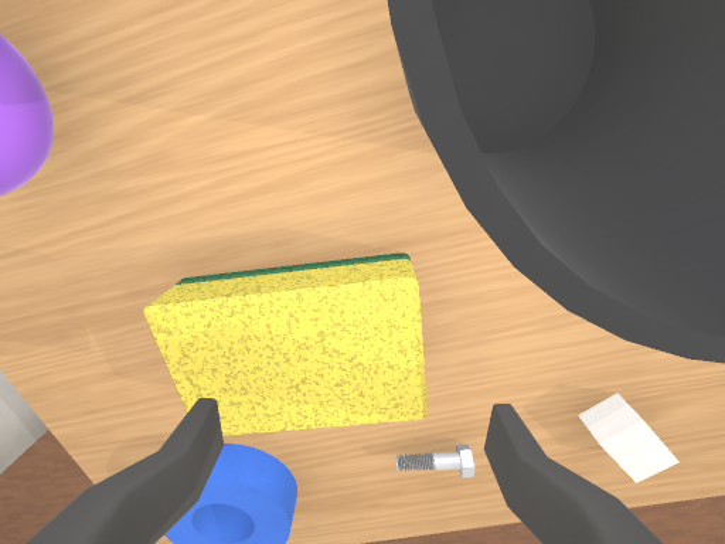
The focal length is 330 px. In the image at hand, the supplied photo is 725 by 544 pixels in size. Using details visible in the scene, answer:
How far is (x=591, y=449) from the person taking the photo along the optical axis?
0.171 m

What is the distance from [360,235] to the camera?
12.9 cm

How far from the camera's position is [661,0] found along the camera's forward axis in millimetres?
79

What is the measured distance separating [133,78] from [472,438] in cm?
20.7

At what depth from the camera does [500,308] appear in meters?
0.140

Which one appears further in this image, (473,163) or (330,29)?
(330,29)

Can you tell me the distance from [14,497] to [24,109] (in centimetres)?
196.4

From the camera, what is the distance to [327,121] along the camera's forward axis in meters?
0.113

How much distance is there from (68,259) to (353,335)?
121mm

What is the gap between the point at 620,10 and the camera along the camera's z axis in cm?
8.9

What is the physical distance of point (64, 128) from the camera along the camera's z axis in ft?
0.379

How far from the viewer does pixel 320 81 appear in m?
0.109

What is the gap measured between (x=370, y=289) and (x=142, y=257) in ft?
0.313

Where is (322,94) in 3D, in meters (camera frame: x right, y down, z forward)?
(-0.013, -0.059, 0.110)

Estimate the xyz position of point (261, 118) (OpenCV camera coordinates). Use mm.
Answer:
(-34, -52, 113)

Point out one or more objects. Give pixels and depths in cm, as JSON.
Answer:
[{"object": "cup", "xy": [586, 150], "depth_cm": 8.9}, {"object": "bolt", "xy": [441, 461], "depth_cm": 16.4}, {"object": "sponge", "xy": [298, 343], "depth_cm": 11.6}, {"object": "block", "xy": [628, 438], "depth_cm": 14.5}]

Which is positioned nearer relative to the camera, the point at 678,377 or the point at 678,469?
the point at 678,377

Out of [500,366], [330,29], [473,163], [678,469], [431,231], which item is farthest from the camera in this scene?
[678,469]
